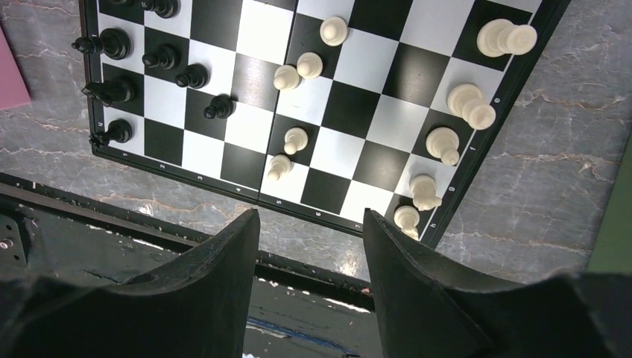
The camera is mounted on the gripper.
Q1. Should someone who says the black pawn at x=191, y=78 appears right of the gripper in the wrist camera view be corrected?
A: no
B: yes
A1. B

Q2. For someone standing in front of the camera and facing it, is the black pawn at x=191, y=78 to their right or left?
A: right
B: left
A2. A

